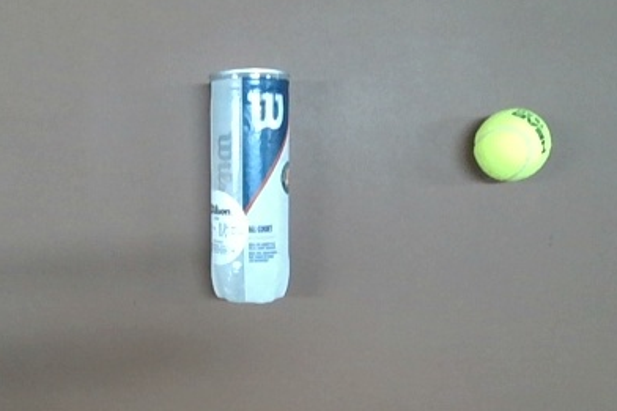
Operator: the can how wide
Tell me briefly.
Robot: Looks like 0.071 m.
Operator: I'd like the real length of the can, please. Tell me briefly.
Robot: Best guess, 0.208 m.
